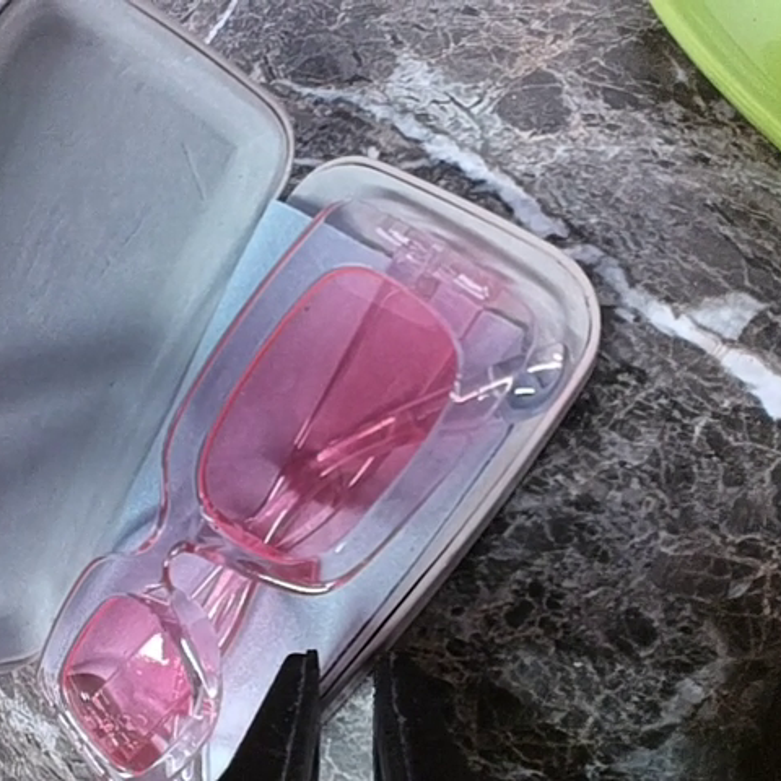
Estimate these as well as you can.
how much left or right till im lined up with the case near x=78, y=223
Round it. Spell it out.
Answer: Left by four centimetres
